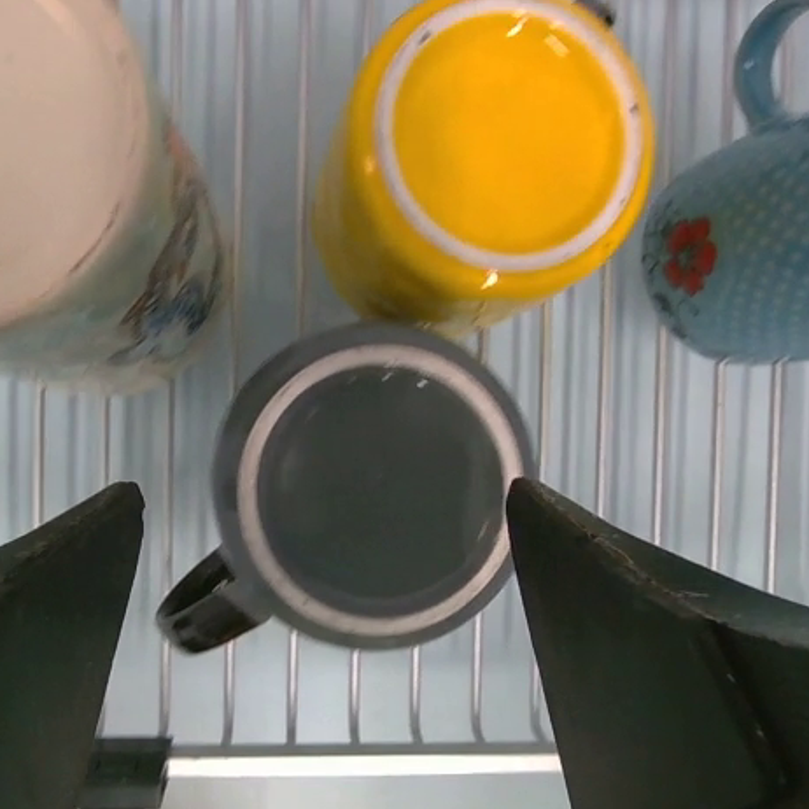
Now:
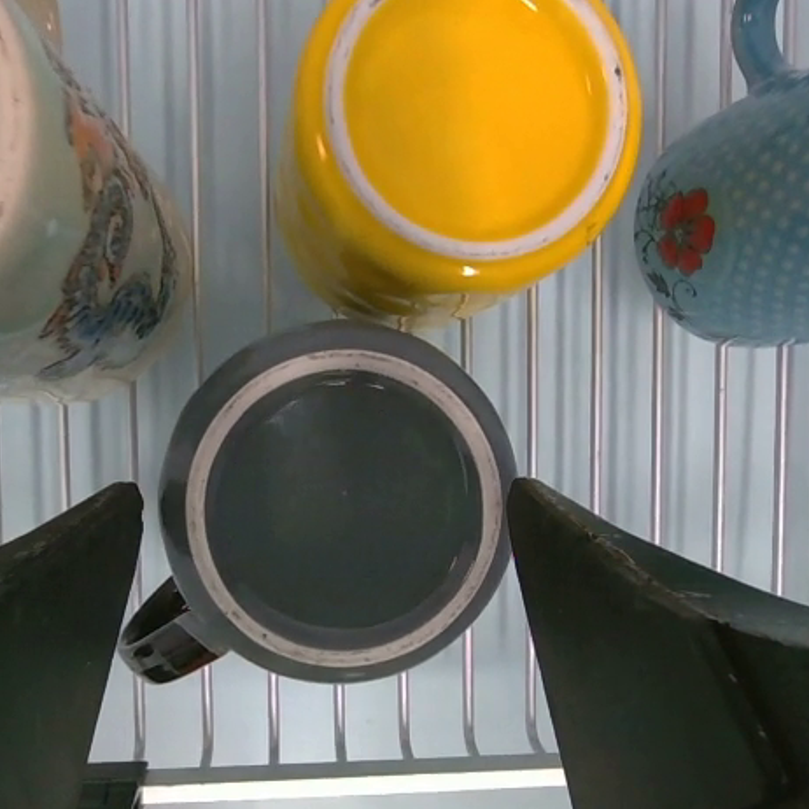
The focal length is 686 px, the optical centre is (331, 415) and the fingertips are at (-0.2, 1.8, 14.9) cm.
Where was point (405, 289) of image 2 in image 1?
[434, 296]
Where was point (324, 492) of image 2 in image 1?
[362, 475]
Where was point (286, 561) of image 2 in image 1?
[327, 536]
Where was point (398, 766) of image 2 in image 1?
[408, 748]
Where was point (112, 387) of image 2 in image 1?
[156, 382]
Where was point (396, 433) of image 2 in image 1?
[428, 424]
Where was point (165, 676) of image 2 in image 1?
[201, 646]
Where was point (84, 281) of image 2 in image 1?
[163, 274]
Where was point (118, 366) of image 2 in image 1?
[166, 360]
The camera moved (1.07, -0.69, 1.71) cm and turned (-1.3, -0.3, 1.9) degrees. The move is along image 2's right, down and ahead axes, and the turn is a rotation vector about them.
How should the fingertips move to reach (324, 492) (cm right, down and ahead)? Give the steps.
In image 1: (362, 475)
Lens distortion: small
With the camera's turn undone = (362, 475) rotated by (1.3, 0.3, -1.9) degrees = (367, 458)
Parallax in x = 367 − 324 = 43 px
Pixels from centre = 367 − 331 = 36 px
Depth = (focal length × move right − pixels from centre × move ahead) / parallax = (686 × 1.07 − 36 × 1.71) / 43 = (734.02 − 61.56) / 43 = 672.46 / 43 = 15.6 cm
Right of the camera = (x − centre x) × depth / focal length = (324 − 331) × 15.6 / 686 = -0.2 cm
Down from the camera = (y − centre y) × depth / focal length = (492 − 415) × 15.6 / 686 = 1.8 cm
From the fingertips = (right, down, depth) − fingertips = (-0.2, 1.8, 15.6) − (-0.2, 1.8, 14.9) = (0.0, 0.0, 0.7) cm
Would the fingertips close on that exact spot? yes
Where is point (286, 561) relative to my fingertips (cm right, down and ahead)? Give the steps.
In image 1: (327, 536)
Lens distortion: small
With the camera's turn undone = (327, 536) rotated by (1.3, 0.3, -1.9) degrees = (334, 520)
Parallax in x = 334 − 286 = 48 px
Pixels from centre = 334 − 331 = 3 px
Depth = (focal length × move right − pixels from centre × move ahead) / parallax = (686 × 1.07 − 3 × 1.71) / 48 = (734.02 − 5.13) / 48 = 728.89 / 48 = 15.2 cm
Right of the camera = (x − centre x) × depth / focal length = (286 − 331) × 15.2 / 686 = -1.0 cm
Down from the camera = (y − centre y) × depth / focal length = (561 − 415) × 15.2 / 686 = 3.2 cm
From the fingertips = (right, down, depth) − fingertips = (-1.0, 3.2, 15.2) − (-0.2, 1.8, 14.9) = (-0.8, 1.4, 0.3) cm
Would the fingertips close on that exact spot? maybe
